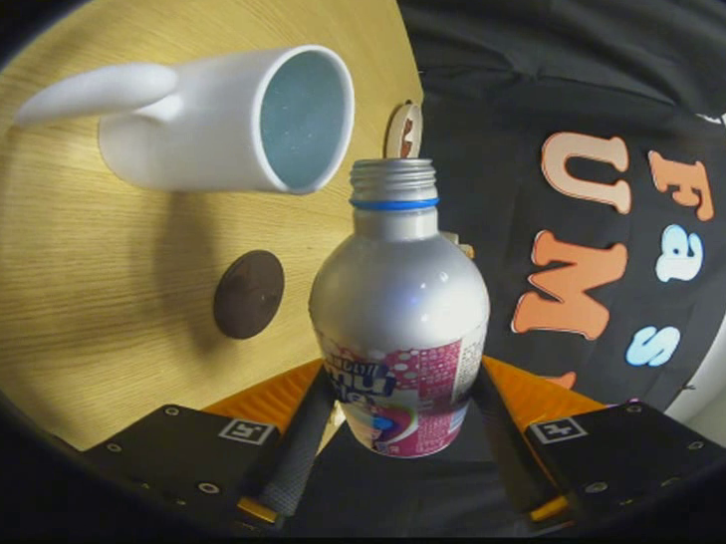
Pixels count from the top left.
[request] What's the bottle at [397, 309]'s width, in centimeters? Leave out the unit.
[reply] 6.3
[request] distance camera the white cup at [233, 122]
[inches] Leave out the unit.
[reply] 3.3
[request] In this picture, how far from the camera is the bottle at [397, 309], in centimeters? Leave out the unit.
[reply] 9.5
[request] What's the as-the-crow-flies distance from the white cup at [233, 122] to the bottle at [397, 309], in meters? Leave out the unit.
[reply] 0.083
